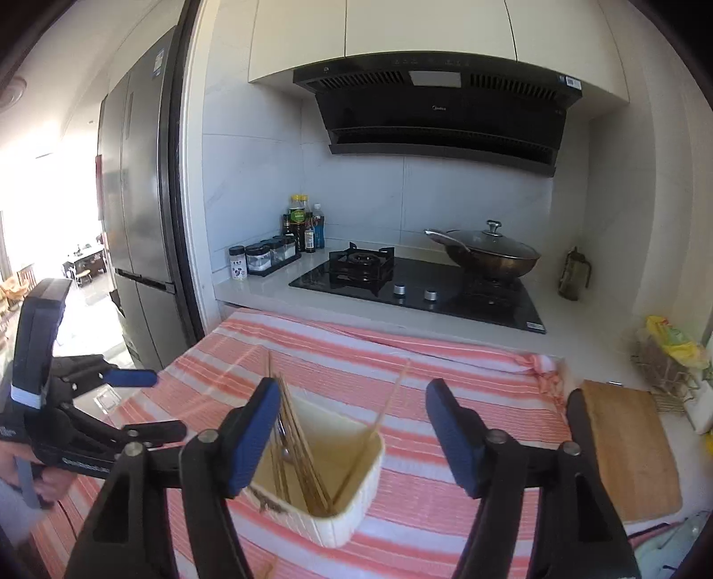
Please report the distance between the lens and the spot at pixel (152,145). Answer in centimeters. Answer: Approximately 63.4 centimeters
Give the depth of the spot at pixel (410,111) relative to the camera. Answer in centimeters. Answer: Approximately 74.8 centimeters
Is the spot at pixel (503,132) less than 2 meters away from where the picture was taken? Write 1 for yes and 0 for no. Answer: 1
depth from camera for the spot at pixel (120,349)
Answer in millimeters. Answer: Approximately 1764 millimeters
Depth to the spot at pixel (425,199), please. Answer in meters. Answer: Approximately 1.017 meters
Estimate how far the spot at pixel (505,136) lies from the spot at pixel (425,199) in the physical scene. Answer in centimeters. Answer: Approximately 42.4 centimeters
